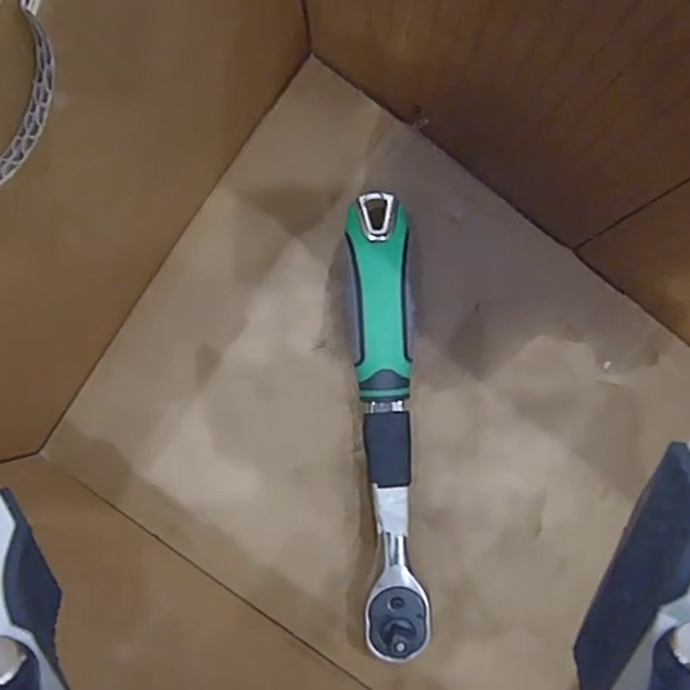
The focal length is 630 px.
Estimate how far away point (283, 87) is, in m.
0.28
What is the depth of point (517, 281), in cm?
28.3
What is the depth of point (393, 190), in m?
0.28
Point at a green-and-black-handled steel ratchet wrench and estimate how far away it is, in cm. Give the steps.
Position in the image: (376, 225)
Edge pixels: (374, 191), (399, 662)
Size in the image = sqrt((399 - 374)^2 + (662 - 191)^2) = 472 px
True size: about 20.3 cm
Distance = focal length * true size / size in the image = 630 * 20.3 / 472 = 27.1 cm
